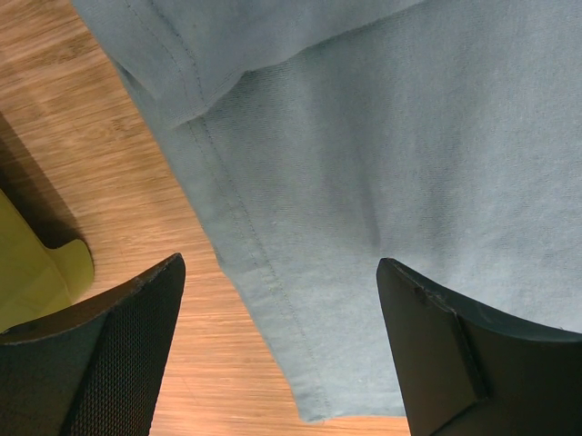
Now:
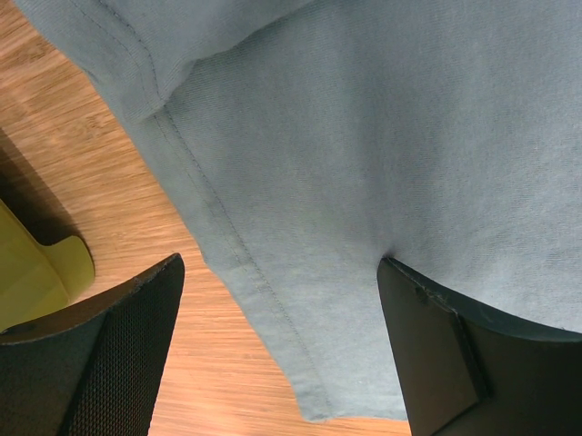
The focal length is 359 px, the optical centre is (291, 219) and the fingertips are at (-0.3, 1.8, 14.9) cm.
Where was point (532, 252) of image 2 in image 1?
[530, 253]
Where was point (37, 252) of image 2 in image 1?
[44, 255]
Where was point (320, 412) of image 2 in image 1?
[319, 413]
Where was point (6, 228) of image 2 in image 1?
[16, 229]
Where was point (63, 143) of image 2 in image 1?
[80, 145]
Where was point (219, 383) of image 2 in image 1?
[214, 390]
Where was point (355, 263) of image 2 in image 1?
[369, 265]
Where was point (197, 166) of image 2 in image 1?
[225, 171]
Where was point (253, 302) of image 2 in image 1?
[263, 304]
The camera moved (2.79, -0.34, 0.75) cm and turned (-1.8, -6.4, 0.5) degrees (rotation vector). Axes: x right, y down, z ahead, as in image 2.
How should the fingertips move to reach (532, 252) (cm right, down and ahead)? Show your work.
Same point in image 1: (530, 253)
Lens distortion: small
Corrected for the turn = (530, 253) rotated by (1.8, 6.4, -0.5) degrees = (592, 242)
Parallax in x = 592 - 532 = 60 px
Pixels from centre = 592 - 291 = 301 px
Depth = (focal length · move right - pixels from centre · move ahead) / parallax = (359 · 2.79 - 301 · 0.75) / 60 = (1001.61 - 225.75) / 60 = 775.86 / 60 = 12.9 cm
Right of the camera = (x - centre x) · depth / focal length = (532 - 291) · 12.9 / 359 = 8.7 cm
Down from the camera = (y - centre y) · depth / focal length = (252 - 219) · 12.9 / 359 = 1.2 cm
From the fingertips = (right, down, depth) - fingertips = (8.7, 1.2, 12.9) - (-0.3, 1.8, 14.9) = (9.0, -0.6, -2.0) cm
Would closing now pinch that exact spot? no
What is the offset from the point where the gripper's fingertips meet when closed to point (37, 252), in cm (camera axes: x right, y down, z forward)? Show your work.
Same point in image 1: (44, 255)
Lens distortion: small
Corrected for the turn = (44, 255) rotated by (1.8, 6.4, -0.5) degrees = (100, 243)
Parallax in x = 100 - 37 = 63 px
Pixels from centre = 100 - 291 = -191 px
Depth = (focal length · move right - pixels from centre · move ahead) / parallax = (359 · 2.79 - (-191) · 0.75) / 63 = (1001.61 - (-143.25)) / 63 = 1144.86 / 63 = 18.2 cm
Right of the camera ≈ -13.1 cm
Down from the camera ≈ 1.7 cm
From the fingertips = (right, down, depth) - fingertips = (-13.1, 1.7, 18.2) - (-0.3, 1.8, 14.9) = (-12.8, -0.1, 3.3) cm
Would closing now pinch that exact spot? no
